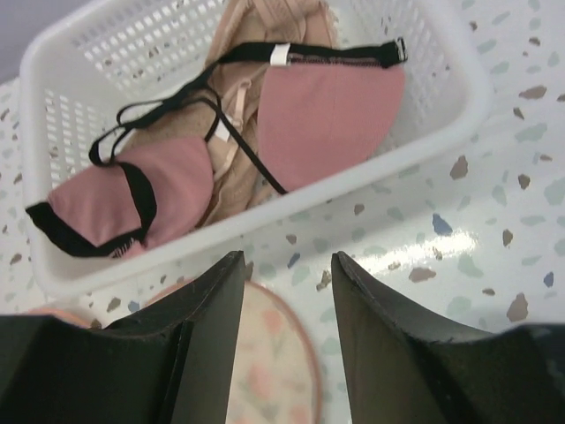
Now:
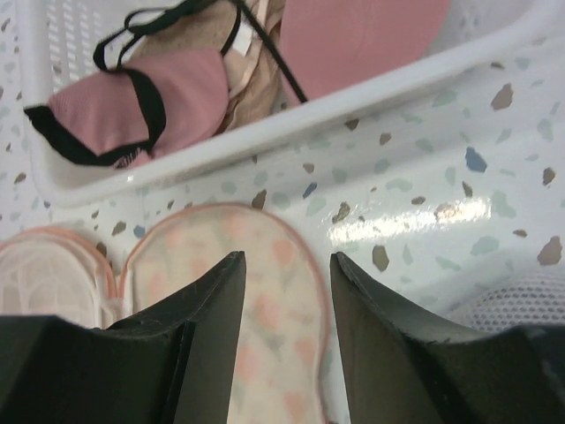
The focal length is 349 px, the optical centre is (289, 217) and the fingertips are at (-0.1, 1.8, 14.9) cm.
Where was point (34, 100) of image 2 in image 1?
[35, 197]
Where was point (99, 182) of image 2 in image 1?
[96, 273]
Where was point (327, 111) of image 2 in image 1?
[306, 200]
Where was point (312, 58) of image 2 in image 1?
[287, 145]
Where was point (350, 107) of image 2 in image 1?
[326, 196]
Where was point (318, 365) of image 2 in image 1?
out of view
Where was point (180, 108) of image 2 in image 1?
[169, 193]
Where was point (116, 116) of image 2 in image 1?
[110, 206]
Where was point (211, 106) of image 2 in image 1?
[198, 190]
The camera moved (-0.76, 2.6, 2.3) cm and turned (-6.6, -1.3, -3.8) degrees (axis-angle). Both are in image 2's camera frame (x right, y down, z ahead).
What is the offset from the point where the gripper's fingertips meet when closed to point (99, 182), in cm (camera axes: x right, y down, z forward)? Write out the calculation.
Match in image 1: (96, 273)
Lens distortion: small
Without the rotation = (96, 273) rotated by (6.6, 1.3, 3.8) degrees = (106, 220)
Shift in y = 220 - 182 = 38 px
Pixels from centre = 220 - 217 = 3 px
Depth = (focal length × move down - pixels from centre × move ahead) / shift = (349 × 2.6 - 3 × 2.3) / 38 = (907.4 - 6.9) / 38 = 900.5 / 38 = 23.7 cm
Right of the camera ≈ -13.1 cm
Down from the camera ≈ -2.4 cm
Offset = (right, down, depth) - fingertips = (-13.1, -2.4, 23.7) - (-0.1, 1.8, 14.9) = (-13.0, -4.2, 8.8) cm
Would closing now pinch that exact spot? no
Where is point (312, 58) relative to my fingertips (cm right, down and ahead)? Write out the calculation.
Match in image 1: (287, 145)
Lens distortion: small
Without the rotation = (287, 145) rotated by (6.6, 1.3, 3.8) degrees = (301, 102)
Shift in y = 102 - 58 = 44 px
Pixels from centre = 102 - 217 = -115 px
Depth = (focal length × move down - pixels from centre × move ahead) / shift = (349 × 2.6 - (-115) × 2.3) / 44 = (907.4 - (-264.5)) / 44 = 1171.9 / 44 = 26.6 cm
Right of the camera = (x - centre x) × depth / focal length = (312 - 289) × 26.6 / 349 = 1.8 cm
Down from the camera = (y - centre y) × depth / focal length = (58 - 217) × 26.6 / 349 = -12.1 cm
Offset = (right, down, depth) - fingertips = (1.8, -12.1, 26.6) - (-0.1, 1.8, 14.9) = (1.9, -13.9, 11.7) cm
Would closing now pinch that exact spot? no
